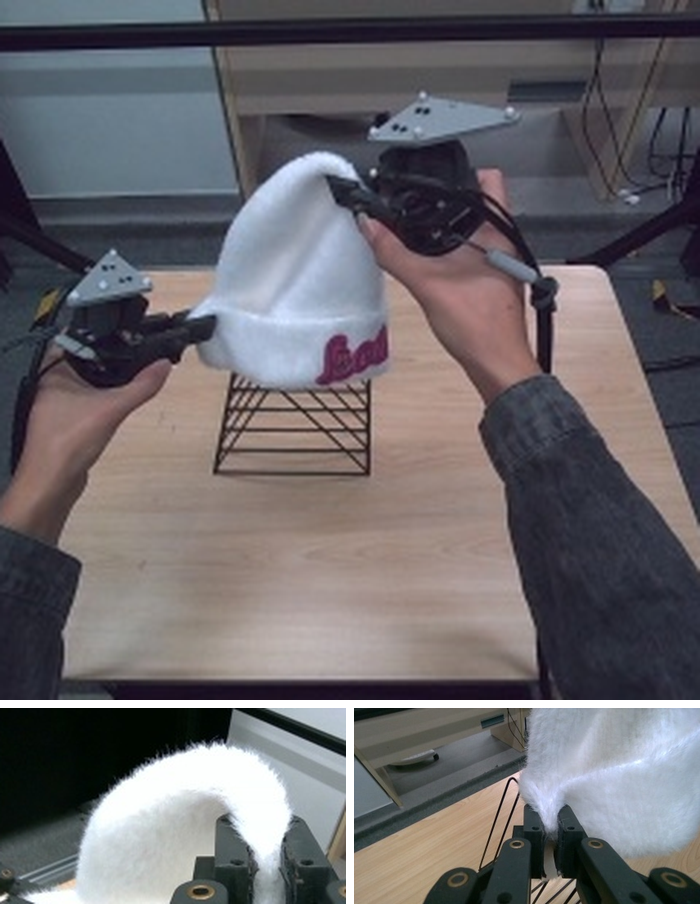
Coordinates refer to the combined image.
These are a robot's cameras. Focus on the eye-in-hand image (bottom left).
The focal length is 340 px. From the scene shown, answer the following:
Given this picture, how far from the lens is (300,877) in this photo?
7.3 centimetres

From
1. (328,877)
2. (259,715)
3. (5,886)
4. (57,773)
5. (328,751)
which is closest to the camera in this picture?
(328,877)

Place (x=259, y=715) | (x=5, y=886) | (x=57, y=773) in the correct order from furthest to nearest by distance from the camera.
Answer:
1. (x=57, y=773)
2. (x=259, y=715)
3. (x=5, y=886)

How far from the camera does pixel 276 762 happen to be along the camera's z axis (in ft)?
5.16

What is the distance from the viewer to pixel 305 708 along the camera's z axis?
133.7 cm

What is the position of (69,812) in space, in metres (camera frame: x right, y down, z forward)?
(-0.506, 0.033, 1.781)

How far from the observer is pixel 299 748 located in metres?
1.45

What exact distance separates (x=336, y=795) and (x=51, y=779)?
1.27 m

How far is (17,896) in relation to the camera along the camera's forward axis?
0.781 ft

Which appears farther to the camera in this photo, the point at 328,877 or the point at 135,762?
the point at 135,762

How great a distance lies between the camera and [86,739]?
1632 millimetres

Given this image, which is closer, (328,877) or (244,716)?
(328,877)

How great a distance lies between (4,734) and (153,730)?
693mm

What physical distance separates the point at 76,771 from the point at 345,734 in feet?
3.99

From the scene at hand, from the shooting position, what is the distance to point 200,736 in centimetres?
158.3

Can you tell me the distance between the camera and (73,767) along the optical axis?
1668 mm

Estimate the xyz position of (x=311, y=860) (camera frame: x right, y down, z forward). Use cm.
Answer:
(3.3, 1.3, 7.6)

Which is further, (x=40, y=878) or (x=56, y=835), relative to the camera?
(x=56, y=835)

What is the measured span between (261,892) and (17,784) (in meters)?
1.61

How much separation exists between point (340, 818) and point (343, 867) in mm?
296

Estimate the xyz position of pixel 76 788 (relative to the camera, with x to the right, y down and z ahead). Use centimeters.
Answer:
(-45.8, -8.1, 174.0)

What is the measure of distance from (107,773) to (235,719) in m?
0.71

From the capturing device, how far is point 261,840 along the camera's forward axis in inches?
3.66
